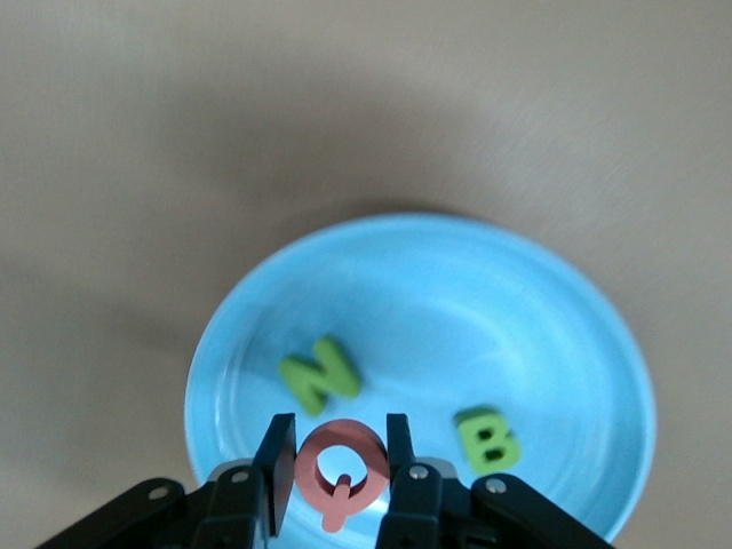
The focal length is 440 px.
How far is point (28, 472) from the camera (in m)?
0.240
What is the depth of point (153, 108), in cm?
18.4
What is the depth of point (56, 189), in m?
0.196
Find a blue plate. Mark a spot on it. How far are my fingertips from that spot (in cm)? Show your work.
Where the fingertips would meet: pixel (339, 437), depth ≈ 16.4 cm
Blue plate: pixel (453, 315), depth ≈ 18.7 cm
Forward = object depth − fingertip depth = 18.7 − 16.4 = 2.3 cm
Right of the fingertips ≈ 4.7 cm
Down from the fingertips ≈ -4.3 cm
Distance = √(forward² + right² + down²) = √(2.3² + 4.7² + (-4.3)²) = 6.8 cm
